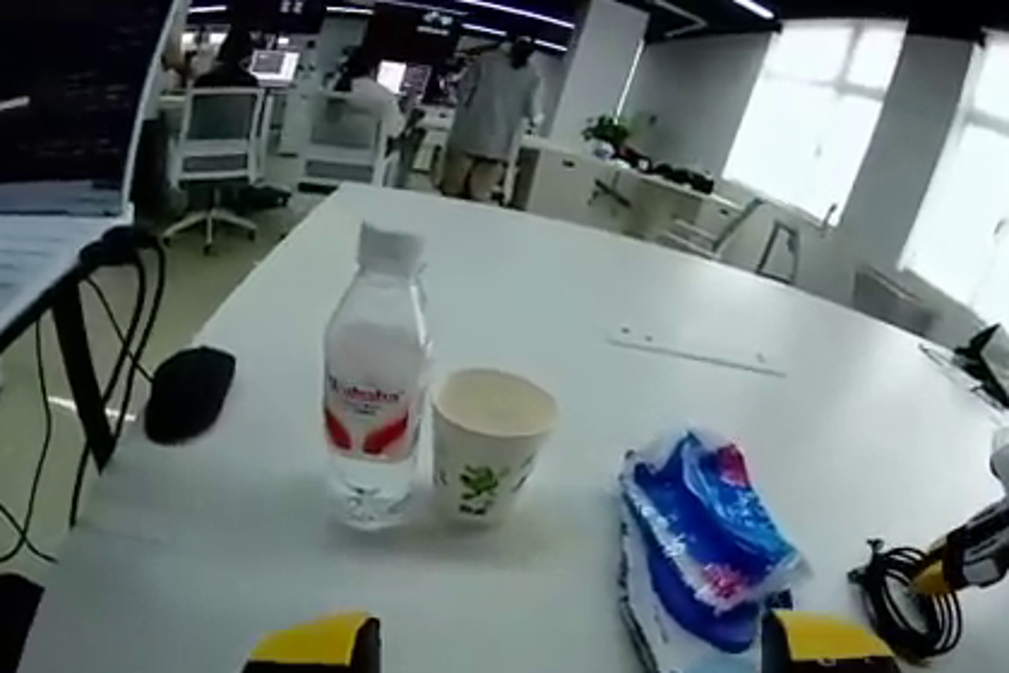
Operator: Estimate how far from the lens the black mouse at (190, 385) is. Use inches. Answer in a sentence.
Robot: The black mouse at (190, 385) is at a depth of 11.4 in.
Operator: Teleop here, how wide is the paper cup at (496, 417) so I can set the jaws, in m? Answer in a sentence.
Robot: Side to side, the width of the paper cup at (496, 417) is about 0.062 m.
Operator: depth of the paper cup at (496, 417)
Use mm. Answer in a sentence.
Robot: From where the picture was taken, the paper cup at (496, 417) is about 302 mm away.
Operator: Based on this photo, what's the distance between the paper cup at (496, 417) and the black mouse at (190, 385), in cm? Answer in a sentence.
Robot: Taking depth into account, the paper cup at (496, 417) and the black mouse at (190, 385) are 22.9 cm apart.
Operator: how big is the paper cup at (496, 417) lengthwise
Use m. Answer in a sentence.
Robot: At its longest, the paper cup at (496, 417) measures roughly 0.096 m.
